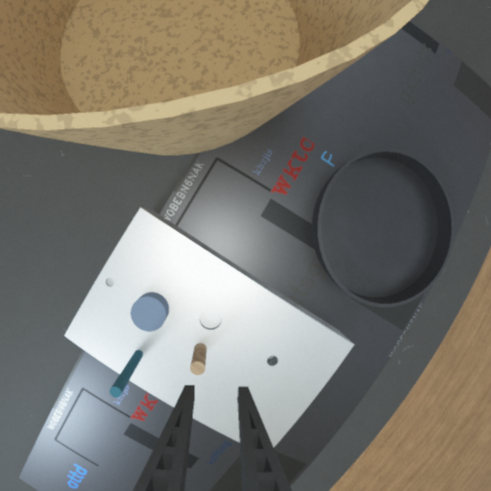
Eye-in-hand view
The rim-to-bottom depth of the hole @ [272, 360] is 1.2 centimetres.
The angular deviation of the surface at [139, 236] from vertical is 90°.
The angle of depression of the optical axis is 84°.
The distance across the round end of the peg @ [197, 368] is 0.8 centimetres.
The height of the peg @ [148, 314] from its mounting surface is 1.4 centimetres.
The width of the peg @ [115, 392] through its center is 0.6 centimetres.
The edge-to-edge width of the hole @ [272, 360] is 0.7 centimetres.
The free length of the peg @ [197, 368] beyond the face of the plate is 3.0 centimetres.
